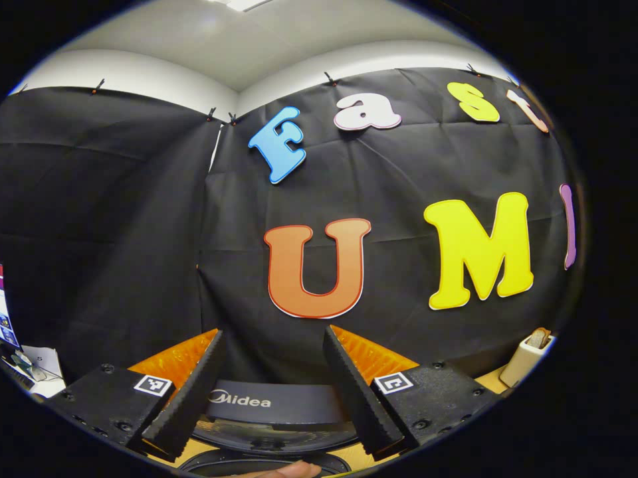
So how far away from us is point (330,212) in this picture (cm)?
54.6 cm

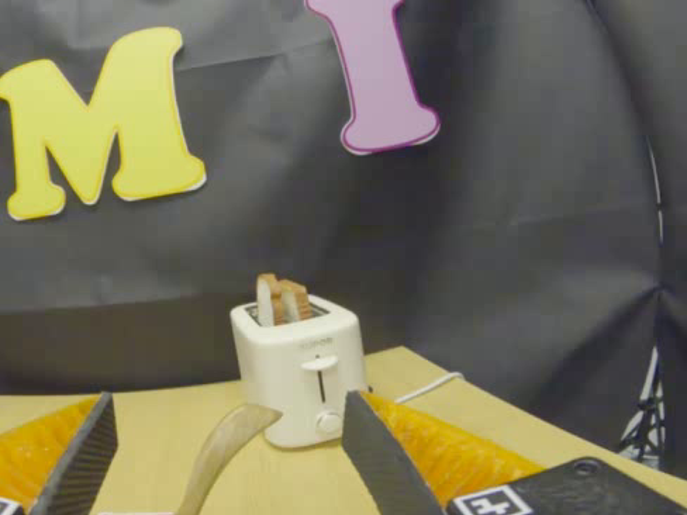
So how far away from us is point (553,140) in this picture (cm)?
66.5 cm

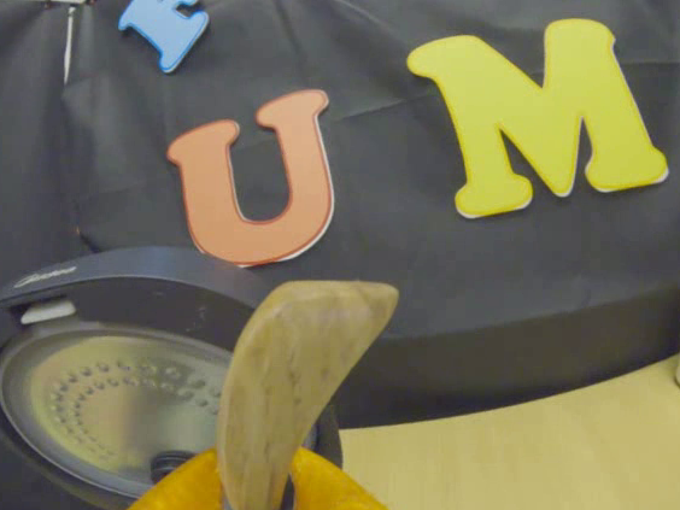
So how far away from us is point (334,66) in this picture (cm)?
61.5 cm

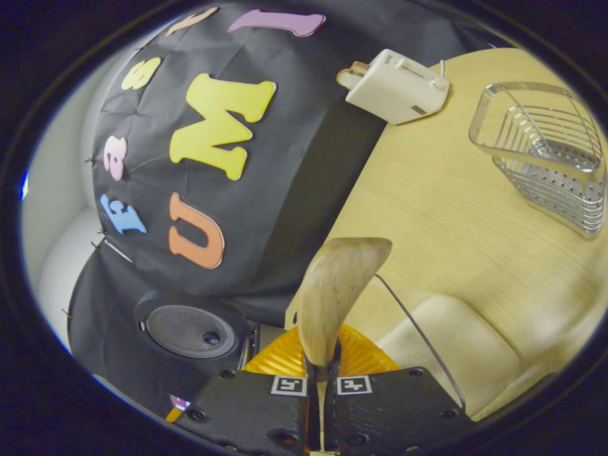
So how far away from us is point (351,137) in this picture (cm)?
54.0 cm

